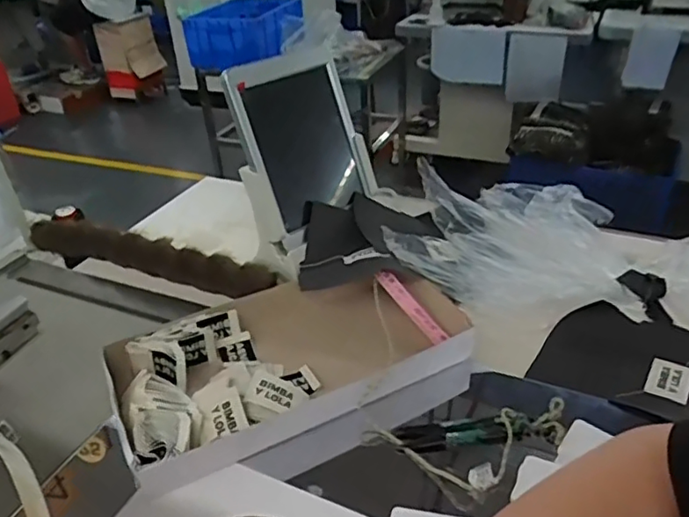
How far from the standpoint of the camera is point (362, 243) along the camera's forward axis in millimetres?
660

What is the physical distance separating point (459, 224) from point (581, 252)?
0.13m

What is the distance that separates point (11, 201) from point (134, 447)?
647 mm

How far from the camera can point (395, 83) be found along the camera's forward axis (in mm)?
2370

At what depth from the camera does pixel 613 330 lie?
24.03 inches

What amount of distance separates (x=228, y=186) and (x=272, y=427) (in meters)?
0.52

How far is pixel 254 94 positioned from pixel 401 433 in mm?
382

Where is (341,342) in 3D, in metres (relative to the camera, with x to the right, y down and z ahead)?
(-0.003, 0.082, 0.581)

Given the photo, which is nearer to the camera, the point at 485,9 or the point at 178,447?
the point at 178,447

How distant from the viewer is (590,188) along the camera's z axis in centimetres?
239.6

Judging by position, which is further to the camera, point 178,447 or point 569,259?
point 569,259

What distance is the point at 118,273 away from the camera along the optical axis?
2.373ft

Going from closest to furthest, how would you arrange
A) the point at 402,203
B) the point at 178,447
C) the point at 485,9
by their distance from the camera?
the point at 178,447 → the point at 402,203 → the point at 485,9

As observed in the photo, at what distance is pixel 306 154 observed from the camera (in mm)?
699

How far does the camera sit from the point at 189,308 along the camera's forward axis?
2.168 ft

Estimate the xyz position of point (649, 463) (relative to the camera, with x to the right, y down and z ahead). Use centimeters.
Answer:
(18.1, 12.2, 35.3)

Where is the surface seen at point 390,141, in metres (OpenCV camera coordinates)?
(0.215, -0.546, 2.763)

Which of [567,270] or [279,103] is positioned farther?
[279,103]

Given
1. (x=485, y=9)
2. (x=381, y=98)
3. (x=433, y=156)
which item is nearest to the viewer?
(x=485, y=9)

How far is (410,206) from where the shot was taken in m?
0.81

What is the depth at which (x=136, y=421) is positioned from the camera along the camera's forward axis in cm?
46.6

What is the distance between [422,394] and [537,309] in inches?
5.82

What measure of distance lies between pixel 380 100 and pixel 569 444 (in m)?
2.18
